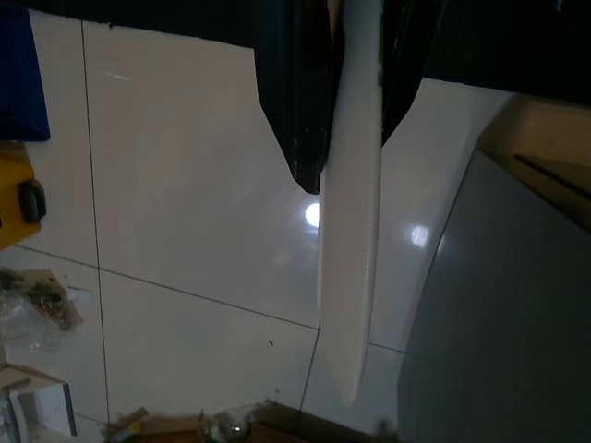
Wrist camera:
**Question:** What's the distance from my viewpoint to point (113, 333)? In centimetres, please. Answer in a sentence.
**Answer:** The distance from the camera to point (113, 333) comes out to 77.9 centimeters.

**Question:** What's the distance from my viewpoint to point (368, 291)? In centimetres, please. Answer in a sentence.
**Answer:** The distance from the camera to point (368, 291) comes out to 7.4 centimeters.

**Question:** What's the distance from my viewpoint to point (88, 293)? In centimetres, please. Answer in a sentence.
**Answer:** The distance from the camera to point (88, 293) comes out to 75.8 centimeters.

**Question:** What's the distance from my viewpoint to point (3, 215)? In centimetres, please. Answer in a sentence.
**Answer:** The distance from the camera to point (3, 215) comes out to 65.7 centimeters.

**Question:** What's the distance from my viewpoint to point (4, 222)? In centimetres, please. Answer in a sentence.
**Answer:** The distance from the camera to point (4, 222) comes out to 66.2 centimeters.

**Question:** What's the distance from my viewpoint to point (238, 313)? In centimetres, please. Answer in a sentence.
**Answer:** The distance from the camera to point (238, 313) comes out to 68.7 centimeters.

